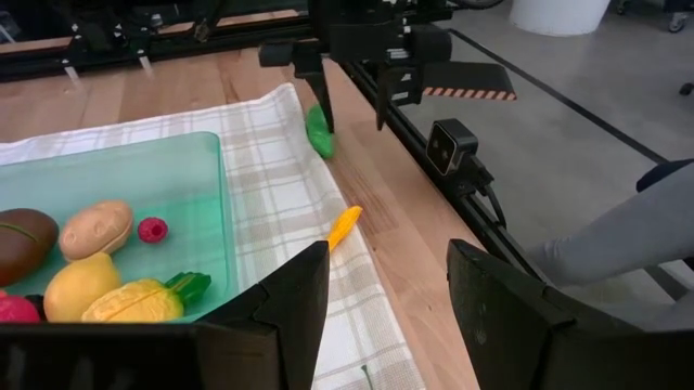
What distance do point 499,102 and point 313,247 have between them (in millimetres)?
2381

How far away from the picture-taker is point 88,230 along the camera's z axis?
0.278 metres

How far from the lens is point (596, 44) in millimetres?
2861

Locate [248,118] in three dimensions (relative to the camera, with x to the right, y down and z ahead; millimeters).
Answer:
(-131, -104, 454)

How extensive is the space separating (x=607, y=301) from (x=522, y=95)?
146.5cm

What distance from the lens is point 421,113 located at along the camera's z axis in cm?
210.1

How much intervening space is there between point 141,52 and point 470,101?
199.7cm

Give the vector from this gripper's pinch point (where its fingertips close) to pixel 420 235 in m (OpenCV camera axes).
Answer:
(0.054, 0.015, 0.212)

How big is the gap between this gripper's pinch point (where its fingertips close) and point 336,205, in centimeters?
22.7

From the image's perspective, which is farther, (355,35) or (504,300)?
(355,35)

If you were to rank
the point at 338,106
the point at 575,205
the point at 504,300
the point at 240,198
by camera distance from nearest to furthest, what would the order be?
the point at 504,300 → the point at 240,198 → the point at 338,106 → the point at 575,205

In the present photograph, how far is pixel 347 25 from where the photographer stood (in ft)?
0.941

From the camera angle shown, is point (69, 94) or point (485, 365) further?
point (69, 94)

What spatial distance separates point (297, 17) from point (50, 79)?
42.0 cm

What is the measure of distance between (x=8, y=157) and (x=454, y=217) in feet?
1.643

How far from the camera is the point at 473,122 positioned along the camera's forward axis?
79.66 inches

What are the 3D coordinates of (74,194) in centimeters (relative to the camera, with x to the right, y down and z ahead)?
(-25.5, -0.4, 32.1)

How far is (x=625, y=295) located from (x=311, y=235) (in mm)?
1421

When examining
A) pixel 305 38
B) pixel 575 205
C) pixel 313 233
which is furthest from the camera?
pixel 575 205

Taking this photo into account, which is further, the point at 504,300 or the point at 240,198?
the point at 240,198

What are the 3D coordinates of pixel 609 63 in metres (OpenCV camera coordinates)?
(1.953, -1.019, 2.608)

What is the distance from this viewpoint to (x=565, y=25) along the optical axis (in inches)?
114.61

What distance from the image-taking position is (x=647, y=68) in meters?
2.549

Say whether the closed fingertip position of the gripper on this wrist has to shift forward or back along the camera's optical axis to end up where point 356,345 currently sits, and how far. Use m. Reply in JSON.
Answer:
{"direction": "forward", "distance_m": 0.134}

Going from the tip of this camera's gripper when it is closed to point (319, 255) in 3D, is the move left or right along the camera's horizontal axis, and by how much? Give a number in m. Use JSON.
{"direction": "left", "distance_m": 0.018}

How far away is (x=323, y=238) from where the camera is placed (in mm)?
313

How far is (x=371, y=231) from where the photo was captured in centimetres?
32.6
